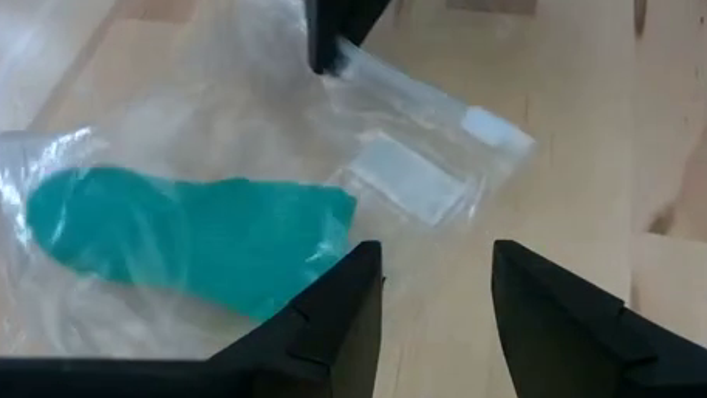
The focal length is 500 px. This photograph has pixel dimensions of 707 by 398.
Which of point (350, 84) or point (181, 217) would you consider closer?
point (181, 217)

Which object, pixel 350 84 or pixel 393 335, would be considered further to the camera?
pixel 350 84

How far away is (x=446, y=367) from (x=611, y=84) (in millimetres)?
139

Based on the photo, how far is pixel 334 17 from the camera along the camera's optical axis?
0.620ft

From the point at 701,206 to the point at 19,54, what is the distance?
33.7cm

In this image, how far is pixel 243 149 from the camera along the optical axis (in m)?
0.23

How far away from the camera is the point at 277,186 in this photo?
0.639 feet

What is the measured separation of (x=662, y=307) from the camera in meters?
0.17

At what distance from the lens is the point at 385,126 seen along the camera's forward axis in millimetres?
218

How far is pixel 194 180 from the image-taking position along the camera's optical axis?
8.64 inches

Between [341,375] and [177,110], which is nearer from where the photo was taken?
[341,375]

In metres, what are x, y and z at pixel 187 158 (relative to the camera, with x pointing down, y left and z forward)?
(-0.018, 0.074, 0.227)

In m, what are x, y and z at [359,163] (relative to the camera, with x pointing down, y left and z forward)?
(-0.015, -0.003, 0.212)

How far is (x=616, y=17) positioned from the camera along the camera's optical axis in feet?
0.74

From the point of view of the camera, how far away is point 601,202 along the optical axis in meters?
0.19

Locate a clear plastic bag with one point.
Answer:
[389, 127]

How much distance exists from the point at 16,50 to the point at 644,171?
0.32 m

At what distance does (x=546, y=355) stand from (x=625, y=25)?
0.20m
